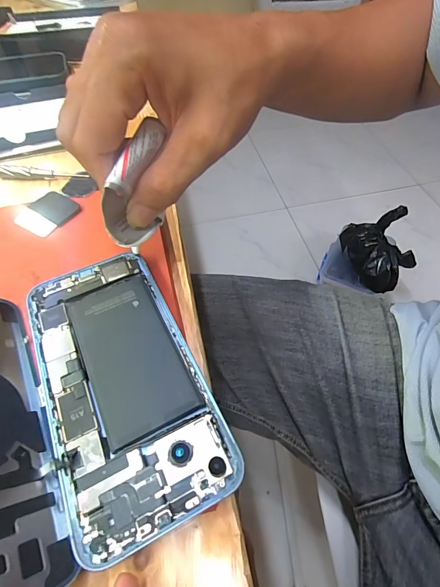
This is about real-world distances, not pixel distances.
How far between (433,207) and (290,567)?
49.74 inches

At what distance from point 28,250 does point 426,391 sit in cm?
35.0

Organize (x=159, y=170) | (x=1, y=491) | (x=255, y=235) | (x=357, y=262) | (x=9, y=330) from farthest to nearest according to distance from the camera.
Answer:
(x=255, y=235) > (x=357, y=262) > (x=9, y=330) > (x=159, y=170) > (x=1, y=491)

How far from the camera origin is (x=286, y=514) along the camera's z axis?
0.766m

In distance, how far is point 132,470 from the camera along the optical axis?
14.8 centimetres

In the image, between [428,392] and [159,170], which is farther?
[428,392]

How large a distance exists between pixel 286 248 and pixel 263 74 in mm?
1090

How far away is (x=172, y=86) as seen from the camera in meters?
0.145

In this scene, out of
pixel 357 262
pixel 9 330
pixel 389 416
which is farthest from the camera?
pixel 357 262

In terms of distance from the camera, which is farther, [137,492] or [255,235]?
[255,235]

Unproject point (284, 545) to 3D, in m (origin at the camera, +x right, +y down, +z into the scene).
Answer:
(0.143, 0.561, 0.720)

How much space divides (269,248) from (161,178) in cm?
108.2

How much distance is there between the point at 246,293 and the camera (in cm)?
39.1

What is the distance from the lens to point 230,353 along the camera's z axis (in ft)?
1.227

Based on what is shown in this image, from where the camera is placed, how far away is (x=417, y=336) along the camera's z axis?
0.328 metres

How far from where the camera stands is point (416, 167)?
4.314 feet

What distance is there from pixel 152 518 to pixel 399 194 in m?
1.492

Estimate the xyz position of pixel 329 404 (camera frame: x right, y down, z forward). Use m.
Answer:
(0.114, 0.116, 0.336)

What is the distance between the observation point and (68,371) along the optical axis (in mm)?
177

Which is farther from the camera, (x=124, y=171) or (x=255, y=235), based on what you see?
(x=255, y=235)

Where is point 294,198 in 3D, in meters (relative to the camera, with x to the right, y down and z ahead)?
(0.303, -0.389, 1.320)

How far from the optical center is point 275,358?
36.4cm

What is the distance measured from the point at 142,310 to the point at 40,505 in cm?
10.5
